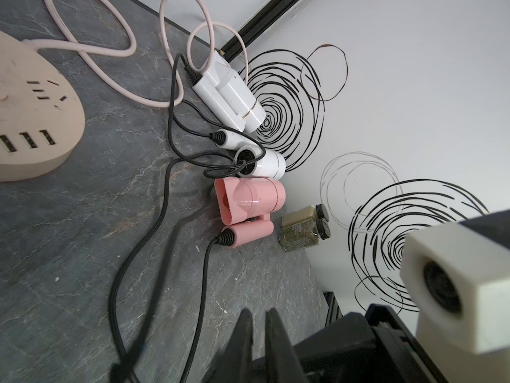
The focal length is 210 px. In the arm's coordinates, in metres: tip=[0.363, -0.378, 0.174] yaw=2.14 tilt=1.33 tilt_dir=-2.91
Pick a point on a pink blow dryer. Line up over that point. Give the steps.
Pink blow dryer: pixel (248, 197)
Going straight down, the gripper lands at: (259, 315)
Offset right in the picture ≈ 0.116 m, ignoring height (the point only appears left of the landing spot because of the viewpoint)
Offset up in the picture ≈ 0.188 m
Picture right, in the arm's axes = (cos(yaw), sin(yaw)) = (cos(2.14), sin(2.14)) = (-0.539, 0.842)
Picture up, in the arm's axes = (-sin(yaw), cos(yaw)) = (-0.842, -0.539)
Move = offset right × picture right + offset up × picture up = 0.116 × (-0.539, 0.842) + 0.188 × (-0.842, -0.539) = (-0.221, -0.004) m
Goal = tip + move = (0.363, -0.378) + (-0.221, -0.004) = (0.142, -0.382) m
Distance to move = √((-0.221)² + (-0.004)²) = 0.221 m
Lined up already (within 0.02 m)? 0.221 ≥ 0.02, so no
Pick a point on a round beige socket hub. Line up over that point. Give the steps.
Round beige socket hub: pixel (20, 120)
Going straight down, the gripper lands at: (259, 315)
Offset right in the picture ≈ -0.118 m
Offset up in the picture ≈ 0.120 m
Picture right, in the arm's axes = (cos(yaw), sin(yaw)) = (cos(2.14), sin(2.14)) = (-0.539, 0.842)
Picture up, in the arm's axes = (-sin(yaw), cos(yaw)) = (-0.842, -0.539)
Move = offset right × picture right + offset up × picture up = -0.118 × (-0.539, 0.842) + 0.120 × (-0.842, -0.539) = (-0.037, -0.164) m
Goal = tip + move = (0.363, -0.378) + (-0.037, -0.164) = (0.326, -0.542) m
Distance to move = √((-0.037)² + (-0.164)²) = 0.168 m
Lined up already (within 0.02 m)? 0.168 ≥ 0.02, so no
